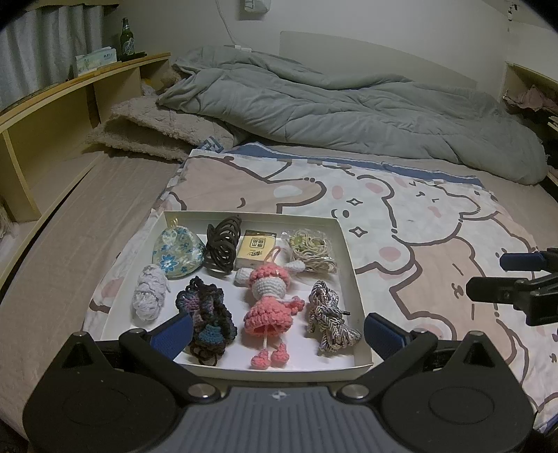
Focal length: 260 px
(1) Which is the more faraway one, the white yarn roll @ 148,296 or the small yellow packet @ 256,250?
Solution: the small yellow packet
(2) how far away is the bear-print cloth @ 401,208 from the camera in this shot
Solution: 55.5 cm
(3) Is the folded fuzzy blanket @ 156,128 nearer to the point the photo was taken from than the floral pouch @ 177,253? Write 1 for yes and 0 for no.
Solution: 0
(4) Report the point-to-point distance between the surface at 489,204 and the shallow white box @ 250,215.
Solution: 71.0 cm
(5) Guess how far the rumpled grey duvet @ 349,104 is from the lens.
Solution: 84.8 cm
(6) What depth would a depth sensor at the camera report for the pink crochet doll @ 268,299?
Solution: 31.9 cm
